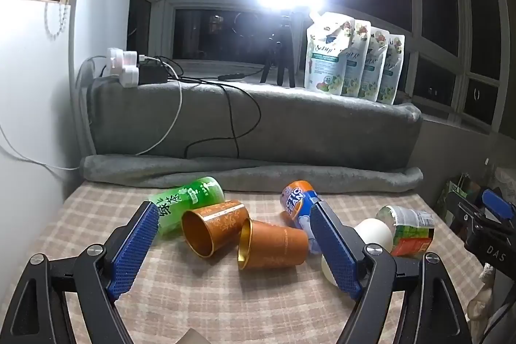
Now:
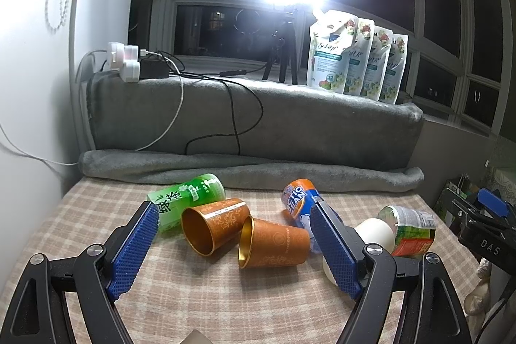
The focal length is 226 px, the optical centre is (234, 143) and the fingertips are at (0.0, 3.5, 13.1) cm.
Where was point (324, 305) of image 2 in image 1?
[323, 305]
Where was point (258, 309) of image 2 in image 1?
[258, 309]
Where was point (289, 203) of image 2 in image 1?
[288, 205]
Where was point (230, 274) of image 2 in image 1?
[229, 275]
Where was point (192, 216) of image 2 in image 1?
[191, 218]
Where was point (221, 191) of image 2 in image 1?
[220, 193]
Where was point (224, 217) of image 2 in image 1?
[224, 219]
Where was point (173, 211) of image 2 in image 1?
[173, 214]
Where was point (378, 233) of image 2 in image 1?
[377, 233]
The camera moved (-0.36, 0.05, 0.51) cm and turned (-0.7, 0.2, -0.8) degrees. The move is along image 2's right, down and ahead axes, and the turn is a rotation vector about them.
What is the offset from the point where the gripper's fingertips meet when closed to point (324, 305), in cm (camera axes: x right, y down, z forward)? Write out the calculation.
Same point in image 1: (323, 305)
Lens distortion: too large to triangulate
Estimated depth ≈ 21.0 cm
Right of the camera ≈ 11.1 cm
Down from the camera ≈ 20.0 cm
From the fingertips = (right, down, depth) - fingertips = (11.1, 20.0, 21.0) - (0.0, 3.5, 13.1) = (11.1, 16.5, 7.9) cm
Is that point where the fingertips would close? no
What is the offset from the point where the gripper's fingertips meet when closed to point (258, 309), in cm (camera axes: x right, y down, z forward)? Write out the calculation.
Same point in image 1: (258, 309)
Lens distortion: too large to triangulate
Estimated depth ≈ 20.9 cm
Right of the camera ≈ 2.8 cm
Down from the camera ≈ 19.3 cm
From the fingertips = (right, down, depth) - fingertips = (2.8, 19.3, 20.9) - (0.0, 3.5, 13.1) = (2.8, 15.8, 7.8) cm
Is that point where the fingertips would close? no
